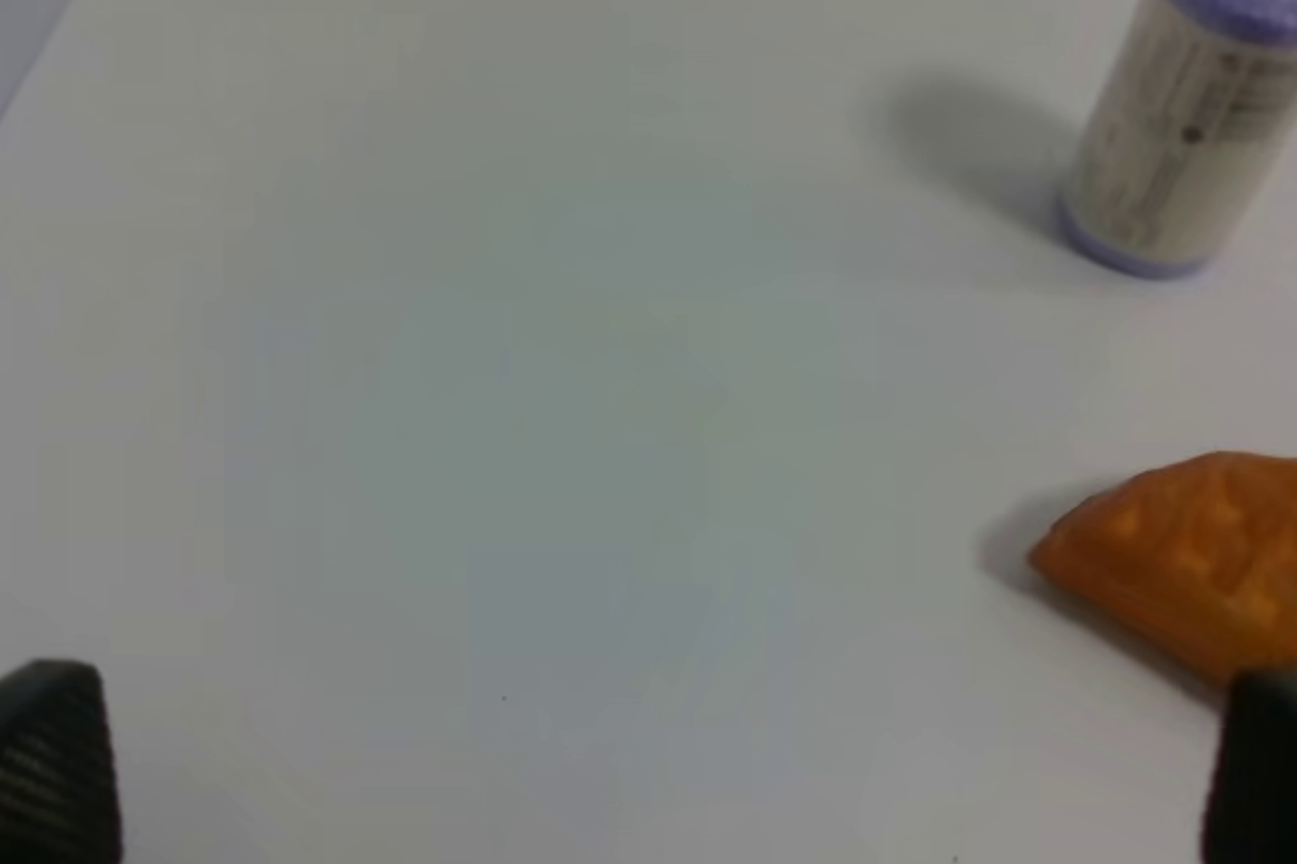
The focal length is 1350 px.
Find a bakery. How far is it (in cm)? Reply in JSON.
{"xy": [1202, 552], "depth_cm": 41.3}
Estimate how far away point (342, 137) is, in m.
0.554
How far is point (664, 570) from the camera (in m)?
0.428
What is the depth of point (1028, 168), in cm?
55.1
